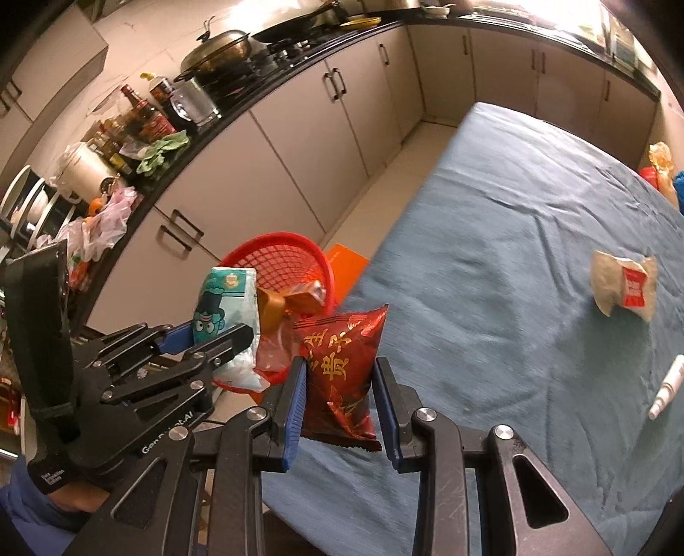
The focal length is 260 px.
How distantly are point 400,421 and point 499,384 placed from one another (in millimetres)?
175

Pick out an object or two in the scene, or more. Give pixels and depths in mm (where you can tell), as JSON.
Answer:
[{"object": "orange box", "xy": [346, 261], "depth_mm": 509}, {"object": "basket", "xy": [282, 261], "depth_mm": 379}, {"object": "dark red snack bag", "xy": [342, 368], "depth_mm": 107}, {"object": "small white bottle", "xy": [667, 387]}, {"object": "blue table", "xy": [513, 257], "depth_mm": 230}, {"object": "red label", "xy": [629, 287]}]

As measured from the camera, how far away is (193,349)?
13.9 cm

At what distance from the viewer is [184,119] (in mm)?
573

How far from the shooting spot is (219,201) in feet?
2.294

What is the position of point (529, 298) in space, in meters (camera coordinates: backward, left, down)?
(-0.209, -0.190, 0.003)

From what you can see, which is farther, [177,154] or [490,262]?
[177,154]

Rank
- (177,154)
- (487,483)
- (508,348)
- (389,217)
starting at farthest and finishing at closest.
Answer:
(389,217) → (177,154) → (508,348) → (487,483)

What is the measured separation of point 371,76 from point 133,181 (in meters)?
1.070

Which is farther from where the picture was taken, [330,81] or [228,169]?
[330,81]

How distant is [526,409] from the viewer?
0.566 feet

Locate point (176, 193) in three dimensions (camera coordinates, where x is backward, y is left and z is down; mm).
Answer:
(-573, 436, -277)

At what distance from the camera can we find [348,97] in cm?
86.6

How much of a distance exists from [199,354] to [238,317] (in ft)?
0.138

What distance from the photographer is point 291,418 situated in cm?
7.8

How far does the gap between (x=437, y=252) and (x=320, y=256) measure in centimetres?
13.0

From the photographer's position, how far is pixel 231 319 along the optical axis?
6.56 inches

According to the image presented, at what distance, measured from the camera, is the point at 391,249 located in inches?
10.84
